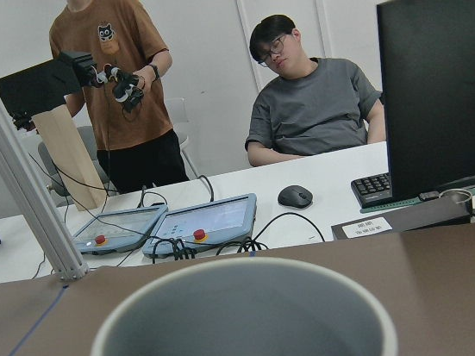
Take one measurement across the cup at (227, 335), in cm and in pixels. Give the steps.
Actual span ~ 9.2 cm
Endpoints: (96, 335), (395, 335)
Span in pixels = 395 - 96 = 299 px
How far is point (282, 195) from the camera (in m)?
1.09
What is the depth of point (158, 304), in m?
0.14
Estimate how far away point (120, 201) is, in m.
1.53
